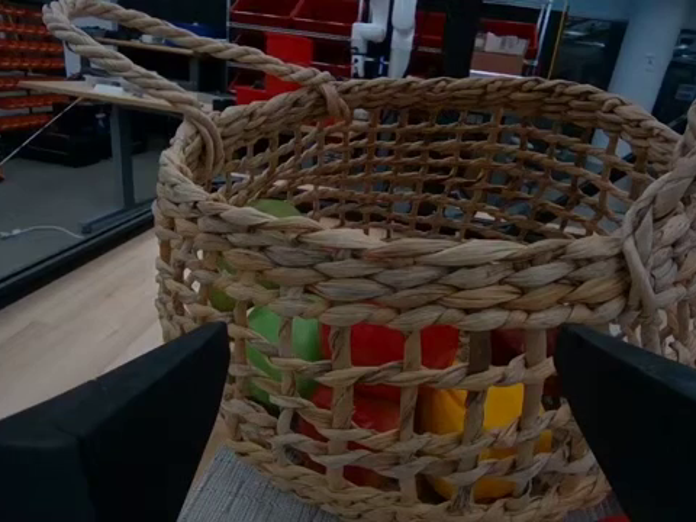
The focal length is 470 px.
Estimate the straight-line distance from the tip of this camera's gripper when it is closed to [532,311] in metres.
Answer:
0.064

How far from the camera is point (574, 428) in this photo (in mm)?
180

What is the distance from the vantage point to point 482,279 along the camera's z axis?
148 mm

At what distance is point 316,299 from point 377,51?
2784 mm

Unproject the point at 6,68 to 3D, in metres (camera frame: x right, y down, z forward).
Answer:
(-2.907, -1.636, 4.035)

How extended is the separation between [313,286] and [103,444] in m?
0.103

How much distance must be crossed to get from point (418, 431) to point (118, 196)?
388.8 cm

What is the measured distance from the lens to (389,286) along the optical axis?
0.154 meters

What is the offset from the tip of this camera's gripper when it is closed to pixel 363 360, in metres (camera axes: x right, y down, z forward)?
(-0.007, 0.017, 0.067)

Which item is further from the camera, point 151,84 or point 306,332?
point 151,84

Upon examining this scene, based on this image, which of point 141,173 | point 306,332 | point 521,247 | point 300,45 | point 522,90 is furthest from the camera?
point 141,173

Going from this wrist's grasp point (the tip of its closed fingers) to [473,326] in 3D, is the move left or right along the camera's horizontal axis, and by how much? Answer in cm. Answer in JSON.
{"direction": "right", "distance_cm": 2.8}

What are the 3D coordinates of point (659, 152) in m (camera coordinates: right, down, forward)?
(0.175, -0.061, 0.258)

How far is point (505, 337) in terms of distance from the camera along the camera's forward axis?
164mm

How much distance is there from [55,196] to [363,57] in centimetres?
252.5

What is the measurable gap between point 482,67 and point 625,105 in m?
3.232

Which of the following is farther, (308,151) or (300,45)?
(300,45)

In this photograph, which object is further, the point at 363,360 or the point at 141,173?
the point at 141,173

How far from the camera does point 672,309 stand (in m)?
0.175

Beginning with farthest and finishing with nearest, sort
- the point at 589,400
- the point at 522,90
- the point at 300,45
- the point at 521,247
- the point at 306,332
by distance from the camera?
the point at 300,45, the point at 522,90, the point at 306,332, the point at 521,247, the point at 589,400

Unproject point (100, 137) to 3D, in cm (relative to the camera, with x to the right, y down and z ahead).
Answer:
(-231.3, -116.0, 442.8)

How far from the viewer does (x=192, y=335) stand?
0.317 feet

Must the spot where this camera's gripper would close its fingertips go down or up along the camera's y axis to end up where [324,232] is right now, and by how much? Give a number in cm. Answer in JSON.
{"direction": "up", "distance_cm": 2.9}

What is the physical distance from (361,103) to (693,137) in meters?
0.212

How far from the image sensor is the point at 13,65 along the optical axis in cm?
408.2

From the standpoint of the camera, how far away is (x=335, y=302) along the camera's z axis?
0.163 metres

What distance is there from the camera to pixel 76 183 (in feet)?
12.685
